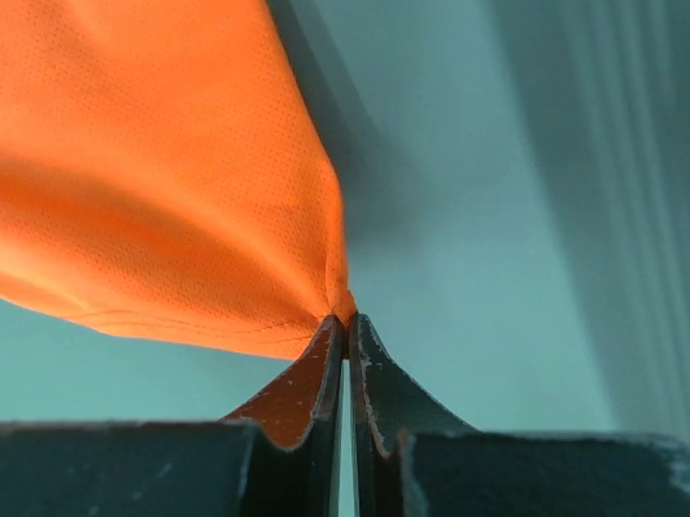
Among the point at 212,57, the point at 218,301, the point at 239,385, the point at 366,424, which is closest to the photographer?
the point at 366,424

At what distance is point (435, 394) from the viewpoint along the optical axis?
21.2 cm

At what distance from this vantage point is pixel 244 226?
15.8 cm

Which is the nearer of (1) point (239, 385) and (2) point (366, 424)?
(2) point (366, 424)

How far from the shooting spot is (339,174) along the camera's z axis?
0.521 ft

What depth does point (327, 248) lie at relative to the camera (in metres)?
0.16

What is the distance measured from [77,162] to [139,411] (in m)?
0.14

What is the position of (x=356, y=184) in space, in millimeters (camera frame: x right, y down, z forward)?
(4, -23, 160)

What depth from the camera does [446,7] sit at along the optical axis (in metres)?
0.13

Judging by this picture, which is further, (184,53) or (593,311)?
(593,311)

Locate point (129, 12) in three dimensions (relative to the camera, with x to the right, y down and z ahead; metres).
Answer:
(-0.059, -0.067, 0.138)

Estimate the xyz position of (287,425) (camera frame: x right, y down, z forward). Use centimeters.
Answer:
(-0.8, 2.4, 7.2)

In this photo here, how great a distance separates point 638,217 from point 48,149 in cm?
18.3

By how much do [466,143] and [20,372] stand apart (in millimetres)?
239

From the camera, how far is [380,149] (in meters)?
0.15

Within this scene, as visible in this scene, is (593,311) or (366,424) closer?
(366,424)

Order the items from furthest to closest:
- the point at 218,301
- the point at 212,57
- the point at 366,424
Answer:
the point at 218,301
the point at 212,57
the point at 366,424

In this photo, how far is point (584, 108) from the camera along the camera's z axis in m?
0.13

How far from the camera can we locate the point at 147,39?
142mm

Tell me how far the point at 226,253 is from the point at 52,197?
60 mm

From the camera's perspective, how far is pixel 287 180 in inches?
5.97

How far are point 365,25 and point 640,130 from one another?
3.14 inches
